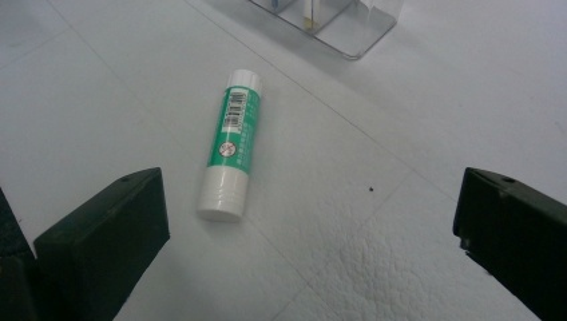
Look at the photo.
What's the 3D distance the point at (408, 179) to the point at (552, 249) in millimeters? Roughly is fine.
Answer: I'd say 115 millimetres.
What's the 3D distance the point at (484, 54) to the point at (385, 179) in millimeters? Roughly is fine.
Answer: I'd say 128 millimetres.
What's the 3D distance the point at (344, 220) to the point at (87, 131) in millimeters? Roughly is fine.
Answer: I'd say 194 millimetres.
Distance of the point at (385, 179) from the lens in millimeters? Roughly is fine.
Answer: About 176 millimetres from the camera.
